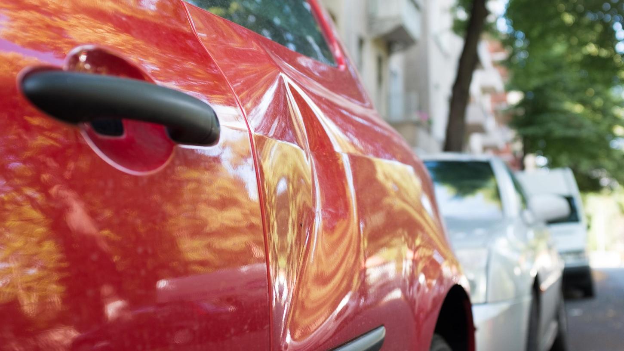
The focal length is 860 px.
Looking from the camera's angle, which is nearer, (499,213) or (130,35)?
(130,35)

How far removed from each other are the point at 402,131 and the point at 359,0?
446cm

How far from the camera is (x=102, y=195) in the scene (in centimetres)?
118

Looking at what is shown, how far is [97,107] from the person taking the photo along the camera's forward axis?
3.63ft

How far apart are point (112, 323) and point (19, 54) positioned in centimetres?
38

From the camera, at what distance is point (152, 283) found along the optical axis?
48.4 inches

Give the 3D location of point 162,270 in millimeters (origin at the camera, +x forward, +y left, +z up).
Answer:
(1248, 217, -138)

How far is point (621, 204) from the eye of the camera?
56.2 meters

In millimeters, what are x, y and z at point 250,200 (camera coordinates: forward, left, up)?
(1459, 104, -42)

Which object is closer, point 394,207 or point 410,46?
point 394,207

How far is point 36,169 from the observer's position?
1107mm

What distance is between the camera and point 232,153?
4.73 ft

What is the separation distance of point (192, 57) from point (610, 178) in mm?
36872

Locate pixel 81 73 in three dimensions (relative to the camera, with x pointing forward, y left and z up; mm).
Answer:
(1110, 297, 132)

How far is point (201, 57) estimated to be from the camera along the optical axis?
1519 mm

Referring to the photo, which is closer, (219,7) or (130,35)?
(130,35)

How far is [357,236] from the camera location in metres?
1.92

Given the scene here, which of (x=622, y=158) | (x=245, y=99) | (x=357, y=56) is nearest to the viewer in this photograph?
(x=245, y=99)

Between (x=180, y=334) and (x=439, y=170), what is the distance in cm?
503

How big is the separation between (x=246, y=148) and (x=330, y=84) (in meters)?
0.80

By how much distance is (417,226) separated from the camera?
2395 mm

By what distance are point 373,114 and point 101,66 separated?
1359 mm

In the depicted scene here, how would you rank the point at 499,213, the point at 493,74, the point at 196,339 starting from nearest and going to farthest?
1. the point at 196,339
2. the point at 499,213
3. the point at 493,74
